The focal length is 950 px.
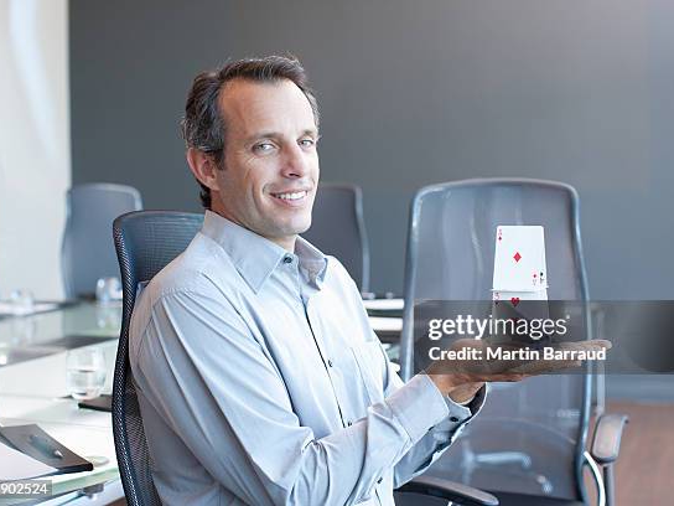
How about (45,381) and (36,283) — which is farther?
(36,283)

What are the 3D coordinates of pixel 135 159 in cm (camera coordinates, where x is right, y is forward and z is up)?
(-132, 625, 62)

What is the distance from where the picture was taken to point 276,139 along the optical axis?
4.81 ft

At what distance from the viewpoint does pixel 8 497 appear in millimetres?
1386

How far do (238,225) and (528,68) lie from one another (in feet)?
13.9

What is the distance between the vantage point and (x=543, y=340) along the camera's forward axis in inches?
52.1

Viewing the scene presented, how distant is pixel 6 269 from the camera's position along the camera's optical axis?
5859 mm

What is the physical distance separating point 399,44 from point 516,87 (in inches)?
29.3

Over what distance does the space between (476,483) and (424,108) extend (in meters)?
3.61

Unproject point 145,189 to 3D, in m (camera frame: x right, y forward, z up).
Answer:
(-1.25, 6.23, 0.42)

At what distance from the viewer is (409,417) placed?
1322mm

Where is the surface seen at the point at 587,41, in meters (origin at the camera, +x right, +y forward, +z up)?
(1.40, 5.30, 1.18)

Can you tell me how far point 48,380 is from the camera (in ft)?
7.70

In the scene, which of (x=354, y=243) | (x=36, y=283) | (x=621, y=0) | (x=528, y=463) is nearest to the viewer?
(x=528, y=463)

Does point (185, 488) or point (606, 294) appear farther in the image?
point (606, 294)

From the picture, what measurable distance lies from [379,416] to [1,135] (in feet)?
16.6

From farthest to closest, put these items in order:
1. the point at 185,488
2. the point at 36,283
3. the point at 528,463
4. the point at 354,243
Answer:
the point at 36,283 → the point at 354,243 → the point at 528,463 → the point at 185,488

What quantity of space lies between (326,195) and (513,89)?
6.40 ft

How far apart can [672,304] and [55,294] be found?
12.8 ft

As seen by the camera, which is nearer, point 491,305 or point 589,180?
point 491,305

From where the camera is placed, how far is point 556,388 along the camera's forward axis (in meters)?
2.27

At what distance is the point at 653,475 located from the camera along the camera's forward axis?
400cm

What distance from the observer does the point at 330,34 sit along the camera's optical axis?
5766mm
